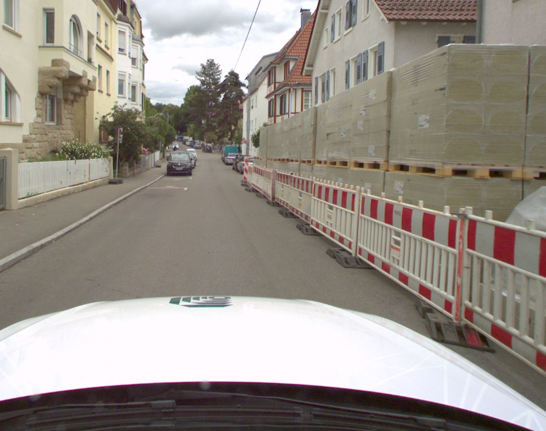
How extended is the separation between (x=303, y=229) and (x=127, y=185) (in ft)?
38.7

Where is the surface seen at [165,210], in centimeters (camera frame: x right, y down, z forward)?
(-304, -12, 1022)

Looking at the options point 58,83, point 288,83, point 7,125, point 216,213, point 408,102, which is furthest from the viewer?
point 288,83

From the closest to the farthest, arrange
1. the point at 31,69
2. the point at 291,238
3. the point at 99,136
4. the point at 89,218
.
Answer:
the point at 291,238, the point at 89,218, the point at 31,69, the point at 99,136

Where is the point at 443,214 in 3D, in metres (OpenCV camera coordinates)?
(1.53, -0.04, 3.96)

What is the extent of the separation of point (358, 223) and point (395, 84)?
1961 mm

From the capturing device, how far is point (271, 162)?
14127 millimetres

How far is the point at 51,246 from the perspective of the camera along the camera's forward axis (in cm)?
582

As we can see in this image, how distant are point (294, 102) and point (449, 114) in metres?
27.1

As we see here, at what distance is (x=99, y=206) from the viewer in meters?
9.90

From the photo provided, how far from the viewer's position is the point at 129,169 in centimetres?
2168

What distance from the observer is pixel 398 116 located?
509 cm

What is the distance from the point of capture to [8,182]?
7708 millimetres

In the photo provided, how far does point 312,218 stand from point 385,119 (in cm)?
294

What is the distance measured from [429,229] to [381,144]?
5.38 ft

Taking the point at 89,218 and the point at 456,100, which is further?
the point at 89,218

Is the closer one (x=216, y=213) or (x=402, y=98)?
(x=402, y=98)

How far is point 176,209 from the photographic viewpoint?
400 inches

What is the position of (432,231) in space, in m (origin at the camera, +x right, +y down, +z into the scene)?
(1.50, 0.12, 4.16)

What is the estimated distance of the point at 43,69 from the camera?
12.6 m

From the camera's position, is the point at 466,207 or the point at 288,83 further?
the point at 288,83

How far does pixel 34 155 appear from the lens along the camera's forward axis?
1275 centimetres

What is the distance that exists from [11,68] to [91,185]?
17.6 feet
